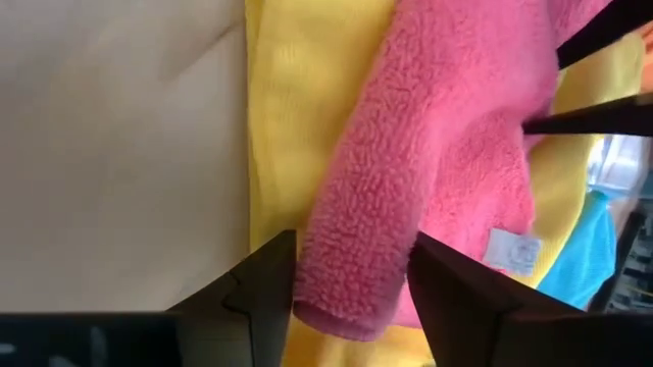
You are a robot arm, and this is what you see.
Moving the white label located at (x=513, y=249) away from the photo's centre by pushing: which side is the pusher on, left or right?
left
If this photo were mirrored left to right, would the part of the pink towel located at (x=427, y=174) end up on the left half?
yes
